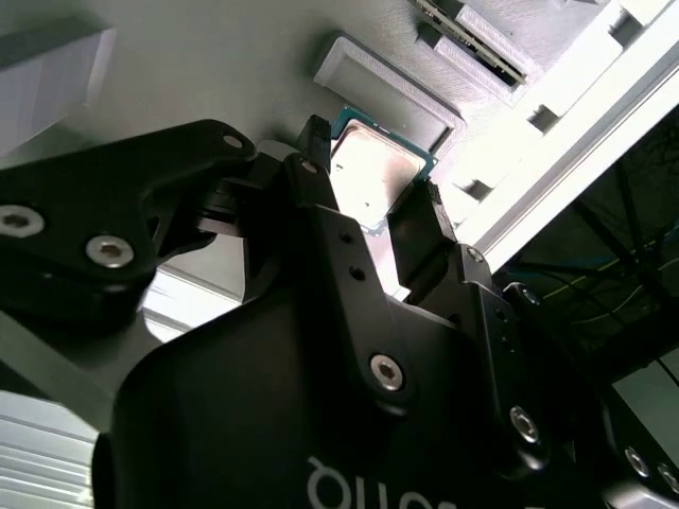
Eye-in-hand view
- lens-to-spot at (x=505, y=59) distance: 134 mm
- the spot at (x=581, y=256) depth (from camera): 1231 mm
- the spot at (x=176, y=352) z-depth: 62 mm
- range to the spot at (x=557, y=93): 170 mm
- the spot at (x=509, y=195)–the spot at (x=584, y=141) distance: 38 mm
